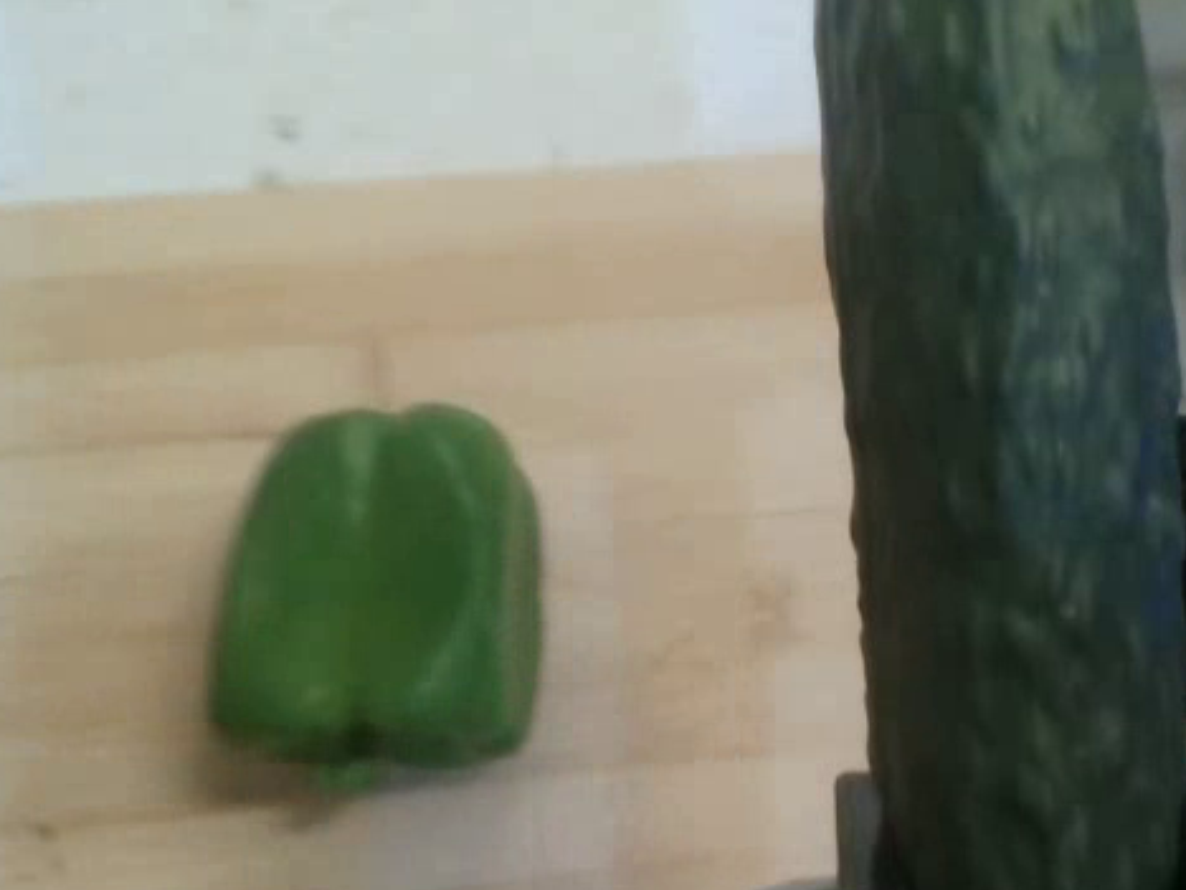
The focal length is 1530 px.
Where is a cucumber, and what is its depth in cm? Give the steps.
Pixel: (997, 219)
Opposite edges: (858, 551), (1181, 525)
Span in pixels = sqrt((1181 - 858)**2 + (551 - 525)**2) = 324 px
Actual span ~ 3.1 cm
Distance from the camera = focal length * actual span / span in pixels = 1530 * 3.1 / 324 = 14.6 cm
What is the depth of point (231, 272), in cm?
40.2
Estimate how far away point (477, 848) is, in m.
0.38
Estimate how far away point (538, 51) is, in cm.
43.3
